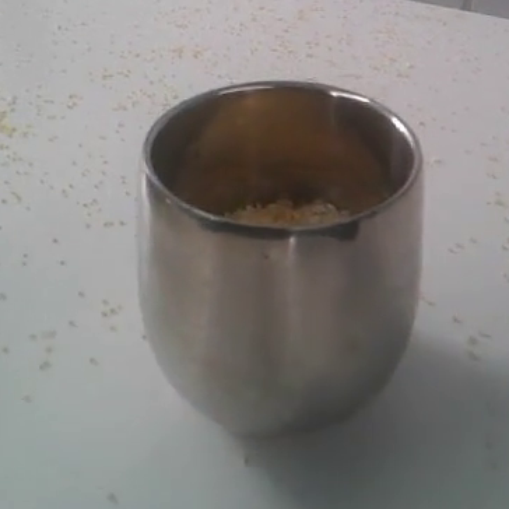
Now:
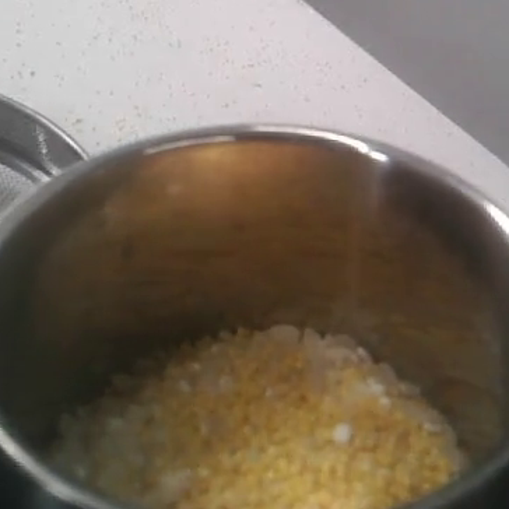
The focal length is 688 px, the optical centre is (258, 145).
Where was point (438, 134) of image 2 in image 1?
out of view
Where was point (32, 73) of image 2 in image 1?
out of view
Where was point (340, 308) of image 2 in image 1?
moved
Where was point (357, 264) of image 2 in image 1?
moved
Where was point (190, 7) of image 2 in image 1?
out of view
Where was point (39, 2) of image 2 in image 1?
out of view
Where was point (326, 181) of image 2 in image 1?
moved
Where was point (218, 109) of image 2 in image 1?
out of view
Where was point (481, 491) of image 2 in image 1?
on the gripper
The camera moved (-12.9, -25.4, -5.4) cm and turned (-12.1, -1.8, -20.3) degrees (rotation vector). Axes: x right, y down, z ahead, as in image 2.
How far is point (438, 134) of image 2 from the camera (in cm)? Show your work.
Same point in image 1: out of view, so can't triangulate
Estimated depth ≈ 55.3 cm
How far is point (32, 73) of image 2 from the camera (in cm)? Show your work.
Same point in image 1: out of view, so can't triangulate
Estimated depth ≈ 48.5 cm
